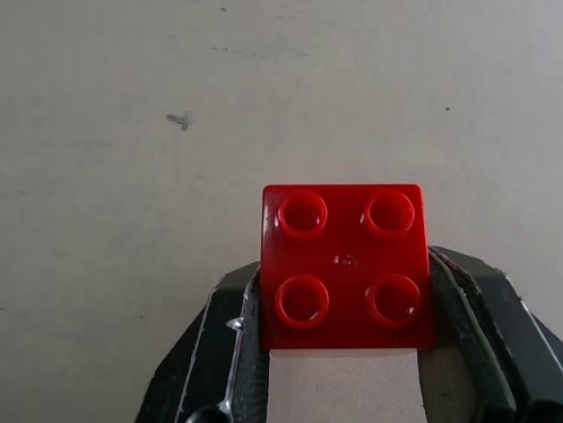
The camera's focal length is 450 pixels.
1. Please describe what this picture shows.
A red toy building block with four round studs sits between the two dark fingers of a gripper, above a pale, lightly marked surface.
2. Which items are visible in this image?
A red toy block, two dark gripper fingers and a pale surface
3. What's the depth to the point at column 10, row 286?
around 125 mm
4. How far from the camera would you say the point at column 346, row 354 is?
around 94 mm
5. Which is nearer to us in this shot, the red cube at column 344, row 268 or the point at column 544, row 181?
the red cube at column 344, row 268
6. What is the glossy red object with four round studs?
A toy building block
